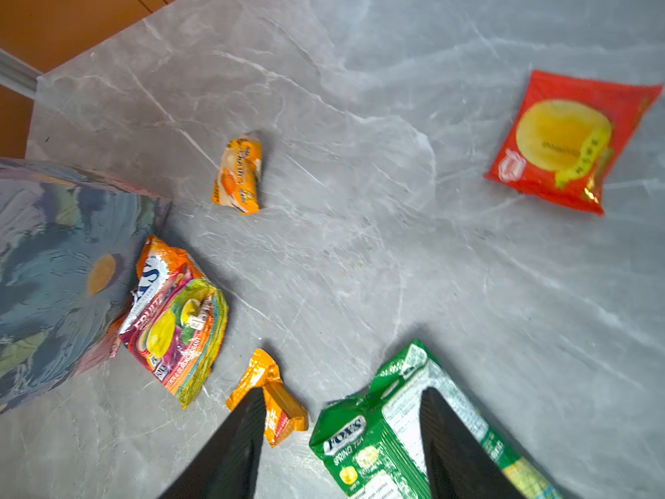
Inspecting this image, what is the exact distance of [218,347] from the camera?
0.308 m

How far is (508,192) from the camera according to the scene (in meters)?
0.234

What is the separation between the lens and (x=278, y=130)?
1.109ft

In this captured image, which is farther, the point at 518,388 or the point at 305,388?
the point at 305,388

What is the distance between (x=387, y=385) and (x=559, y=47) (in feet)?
1.020

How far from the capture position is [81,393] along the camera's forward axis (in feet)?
1.305

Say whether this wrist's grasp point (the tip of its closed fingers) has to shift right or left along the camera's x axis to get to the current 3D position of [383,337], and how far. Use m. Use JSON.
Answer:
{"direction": "right", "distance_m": 0.043}

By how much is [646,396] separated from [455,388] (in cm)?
12.3

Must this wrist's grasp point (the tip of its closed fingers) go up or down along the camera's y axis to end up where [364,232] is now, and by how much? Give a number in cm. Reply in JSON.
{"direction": "up", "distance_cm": 6.5}

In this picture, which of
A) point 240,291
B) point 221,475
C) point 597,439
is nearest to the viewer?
point 221,475

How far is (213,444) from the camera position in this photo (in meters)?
0.071

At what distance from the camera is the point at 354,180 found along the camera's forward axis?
11.41 inches

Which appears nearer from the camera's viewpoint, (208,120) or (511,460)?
(511,460)

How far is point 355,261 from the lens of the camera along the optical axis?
276 mm

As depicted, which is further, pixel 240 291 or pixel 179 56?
pixel 179 56

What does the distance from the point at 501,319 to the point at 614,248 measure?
94mm

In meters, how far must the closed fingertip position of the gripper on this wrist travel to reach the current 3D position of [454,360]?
0.171

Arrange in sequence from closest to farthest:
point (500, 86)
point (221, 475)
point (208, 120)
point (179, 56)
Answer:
point (221, 475) < point (500, 86) < point (208, 120) < point (179, 56)

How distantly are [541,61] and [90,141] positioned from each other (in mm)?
650

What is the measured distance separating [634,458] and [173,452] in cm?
41.4

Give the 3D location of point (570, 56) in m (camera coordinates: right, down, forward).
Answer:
(0.207, -0.156, 0.232)

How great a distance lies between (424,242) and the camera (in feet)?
0.832

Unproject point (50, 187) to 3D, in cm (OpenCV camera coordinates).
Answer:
(-20.7, -4.2, 21.1)

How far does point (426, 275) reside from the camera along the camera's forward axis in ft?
0.816

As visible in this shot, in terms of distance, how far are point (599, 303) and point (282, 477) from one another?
0.997 ft

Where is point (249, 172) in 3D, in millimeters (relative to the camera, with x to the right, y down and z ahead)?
(-92, -80, 313)

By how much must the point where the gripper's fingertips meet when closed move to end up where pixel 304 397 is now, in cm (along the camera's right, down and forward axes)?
(-3.1, 8.5, 18.0)
